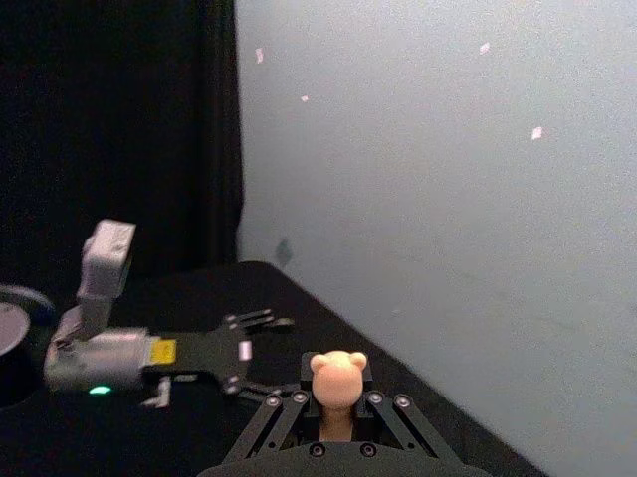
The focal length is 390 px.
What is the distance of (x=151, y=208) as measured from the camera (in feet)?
3.048

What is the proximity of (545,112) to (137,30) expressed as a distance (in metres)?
0.791

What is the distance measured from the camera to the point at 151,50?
829 mm

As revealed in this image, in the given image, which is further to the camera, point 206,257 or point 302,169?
point 206,257

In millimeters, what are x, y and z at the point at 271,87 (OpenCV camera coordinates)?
(-93, -314, 813)

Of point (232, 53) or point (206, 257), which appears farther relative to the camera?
point (206, 257)

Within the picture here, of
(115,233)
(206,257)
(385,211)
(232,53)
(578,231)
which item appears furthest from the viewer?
(206,257)

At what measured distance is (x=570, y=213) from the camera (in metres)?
0.385

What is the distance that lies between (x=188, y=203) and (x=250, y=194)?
0.159 m

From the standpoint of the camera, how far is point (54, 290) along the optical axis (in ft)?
2.817

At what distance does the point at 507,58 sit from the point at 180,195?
2.524ft

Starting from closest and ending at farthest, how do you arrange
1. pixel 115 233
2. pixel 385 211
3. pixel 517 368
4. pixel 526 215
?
pixel 115 233 < pixel 526 215 < pixel 517 368 < pixel 385 211

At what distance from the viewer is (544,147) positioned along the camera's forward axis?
396 mm

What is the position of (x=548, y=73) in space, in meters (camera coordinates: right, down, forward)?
(0.229, -0.164, 0.382)

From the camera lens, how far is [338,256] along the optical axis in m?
0.707

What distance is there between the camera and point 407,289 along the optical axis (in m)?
0.579

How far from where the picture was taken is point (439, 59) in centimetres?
48.1

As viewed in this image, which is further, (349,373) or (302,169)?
(302,169)

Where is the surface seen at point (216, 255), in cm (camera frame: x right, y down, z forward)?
(-25.8, 4.5, 101.5)

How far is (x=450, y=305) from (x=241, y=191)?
0.628 meters

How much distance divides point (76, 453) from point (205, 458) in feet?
0.438

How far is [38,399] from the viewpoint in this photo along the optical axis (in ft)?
1.534

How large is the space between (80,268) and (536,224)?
0.900 m
